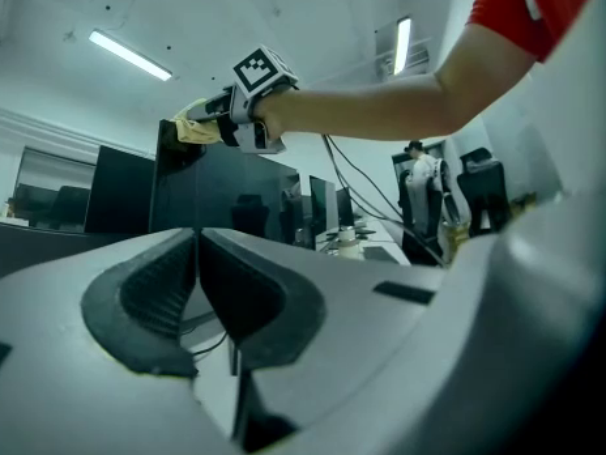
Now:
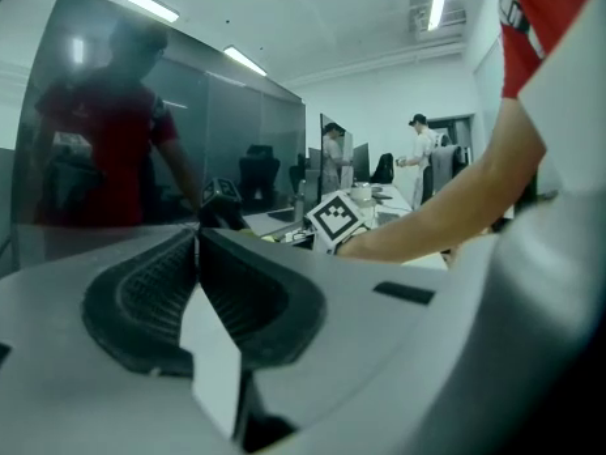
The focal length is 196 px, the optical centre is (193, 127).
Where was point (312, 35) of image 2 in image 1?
hidden
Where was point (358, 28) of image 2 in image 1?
[331, 78]
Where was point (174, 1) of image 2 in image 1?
[167, 62]
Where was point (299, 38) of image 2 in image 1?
hidden
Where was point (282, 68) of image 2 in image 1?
hidden
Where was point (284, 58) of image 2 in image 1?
hidden
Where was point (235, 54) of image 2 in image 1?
hidden
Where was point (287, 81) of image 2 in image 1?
hidden
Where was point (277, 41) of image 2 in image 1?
hidden
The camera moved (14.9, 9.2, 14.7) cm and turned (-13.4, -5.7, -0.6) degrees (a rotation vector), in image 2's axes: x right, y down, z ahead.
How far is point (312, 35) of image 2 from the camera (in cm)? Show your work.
In image 1: hidden, so can't triangulate
Estimated depth ≈ 318.2 cm
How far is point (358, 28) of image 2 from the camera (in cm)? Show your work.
In image 1: (331, 78)
Lens distortion: too large to triangulate
Estimated depth ≈ 272.1 cm
